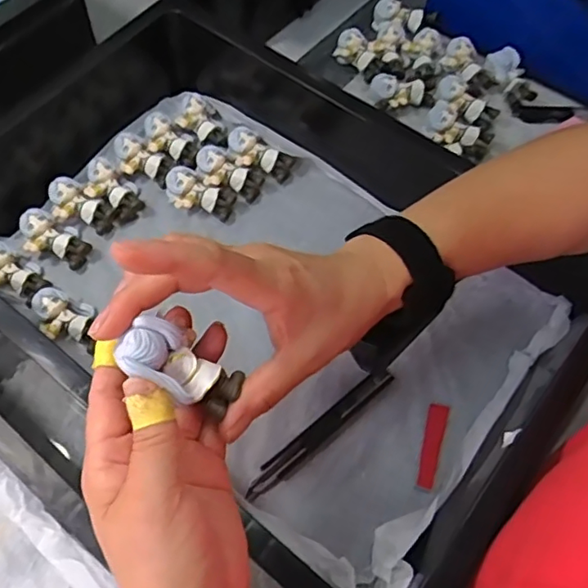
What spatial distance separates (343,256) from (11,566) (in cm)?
27.7

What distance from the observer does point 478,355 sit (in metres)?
0.445

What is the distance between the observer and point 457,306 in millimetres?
463

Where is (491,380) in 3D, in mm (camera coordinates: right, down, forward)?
(147, 66, 433)

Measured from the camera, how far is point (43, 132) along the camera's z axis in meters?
0.520

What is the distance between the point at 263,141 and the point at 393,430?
0.275m

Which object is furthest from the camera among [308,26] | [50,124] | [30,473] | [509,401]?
[308,26]

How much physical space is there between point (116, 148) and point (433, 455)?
372 mm

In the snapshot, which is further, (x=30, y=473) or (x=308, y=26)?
(x=308, y=26)

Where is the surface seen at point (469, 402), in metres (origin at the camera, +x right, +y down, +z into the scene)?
(0.130, 0.081, 0.427)

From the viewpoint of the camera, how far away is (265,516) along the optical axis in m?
0.368

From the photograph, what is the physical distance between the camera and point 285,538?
352mm

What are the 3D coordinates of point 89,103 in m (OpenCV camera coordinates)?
(-0.198, -0.183, 0.547)

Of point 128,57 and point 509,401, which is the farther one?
point 128,57

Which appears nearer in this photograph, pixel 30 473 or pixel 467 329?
pixel 30 473

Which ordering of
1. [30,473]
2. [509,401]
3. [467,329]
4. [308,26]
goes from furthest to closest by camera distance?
1. [308,26]
2. [467,329]
3. [509,401]
4. [30,473]

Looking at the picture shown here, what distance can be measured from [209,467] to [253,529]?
0.054 meters

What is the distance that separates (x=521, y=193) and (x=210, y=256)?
0.189 metres

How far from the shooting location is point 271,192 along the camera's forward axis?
0.520m

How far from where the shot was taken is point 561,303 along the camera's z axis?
0.429 metres

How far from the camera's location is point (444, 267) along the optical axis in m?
0.329

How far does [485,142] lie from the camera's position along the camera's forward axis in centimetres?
53.0

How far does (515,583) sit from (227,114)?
1.444 ft
